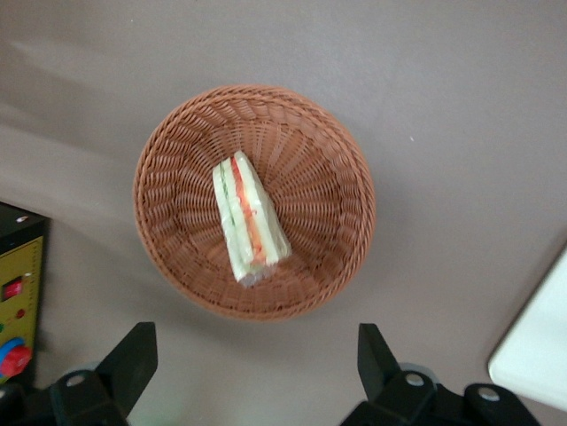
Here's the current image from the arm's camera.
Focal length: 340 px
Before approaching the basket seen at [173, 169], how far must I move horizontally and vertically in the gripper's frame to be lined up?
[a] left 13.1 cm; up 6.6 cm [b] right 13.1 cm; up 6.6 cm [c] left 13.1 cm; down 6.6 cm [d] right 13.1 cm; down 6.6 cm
[a] left 13.1 cm; up 6.6 cm
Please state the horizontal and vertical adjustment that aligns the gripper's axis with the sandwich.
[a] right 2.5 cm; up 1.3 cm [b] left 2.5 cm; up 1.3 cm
[b] left 2.5 cm; up 1.3 cm
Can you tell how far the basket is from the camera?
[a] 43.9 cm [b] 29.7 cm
[a] 43.9 cm
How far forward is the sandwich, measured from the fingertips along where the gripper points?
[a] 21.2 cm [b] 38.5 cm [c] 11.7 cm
[a] 21.2 cm
